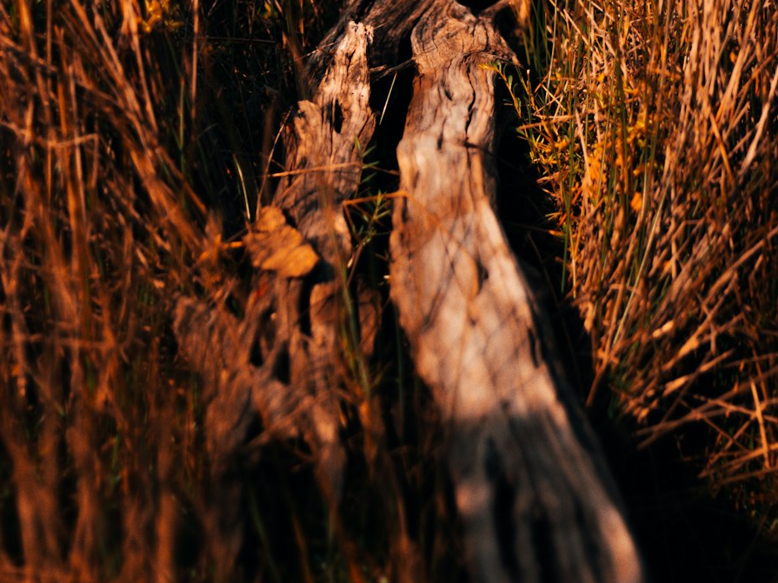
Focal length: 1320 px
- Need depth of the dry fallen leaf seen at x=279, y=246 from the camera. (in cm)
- 176.7 cm.
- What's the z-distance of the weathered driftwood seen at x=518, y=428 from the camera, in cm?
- 153.2 cm.
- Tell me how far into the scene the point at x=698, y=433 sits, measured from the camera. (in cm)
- 176.3 cm.
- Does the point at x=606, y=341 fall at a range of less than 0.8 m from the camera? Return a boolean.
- False
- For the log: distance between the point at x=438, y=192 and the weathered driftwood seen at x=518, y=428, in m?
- 0.436 m.
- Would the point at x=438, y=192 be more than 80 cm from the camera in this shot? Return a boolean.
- True
